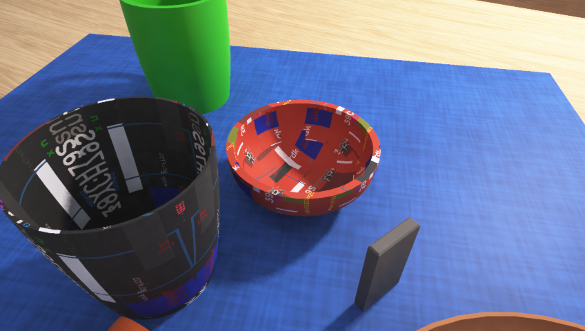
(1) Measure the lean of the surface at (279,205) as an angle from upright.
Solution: 8 degrees.
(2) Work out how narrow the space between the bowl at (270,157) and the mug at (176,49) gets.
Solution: 6.6 centimeters.
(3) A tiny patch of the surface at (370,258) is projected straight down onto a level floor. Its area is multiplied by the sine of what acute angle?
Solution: 0 degrees.
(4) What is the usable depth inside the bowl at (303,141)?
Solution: 3.7 centimeters.
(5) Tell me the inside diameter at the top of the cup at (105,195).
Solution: 8.5 centimeters.
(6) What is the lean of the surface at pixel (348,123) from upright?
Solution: 5 degrees.
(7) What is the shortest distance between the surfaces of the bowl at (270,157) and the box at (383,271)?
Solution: 3.8 centimeters.
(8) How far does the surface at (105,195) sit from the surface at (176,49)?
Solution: 12.7 centimeters.
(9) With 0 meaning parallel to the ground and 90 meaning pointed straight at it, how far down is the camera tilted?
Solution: 43 degrees.
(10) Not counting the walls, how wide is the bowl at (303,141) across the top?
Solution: 9.0 centimeters.
